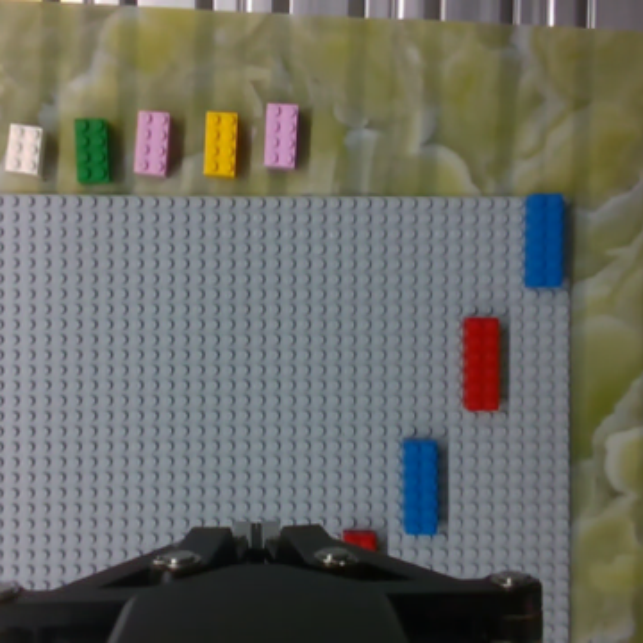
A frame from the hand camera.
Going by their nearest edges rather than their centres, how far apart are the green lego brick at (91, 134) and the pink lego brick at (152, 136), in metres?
0.013
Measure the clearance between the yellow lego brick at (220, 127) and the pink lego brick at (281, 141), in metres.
0.015
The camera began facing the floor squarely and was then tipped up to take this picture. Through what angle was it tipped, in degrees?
4
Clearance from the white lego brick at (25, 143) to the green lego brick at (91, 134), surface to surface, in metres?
0.017
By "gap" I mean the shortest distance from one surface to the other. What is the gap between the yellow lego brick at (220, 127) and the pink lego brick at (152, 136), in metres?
0.018
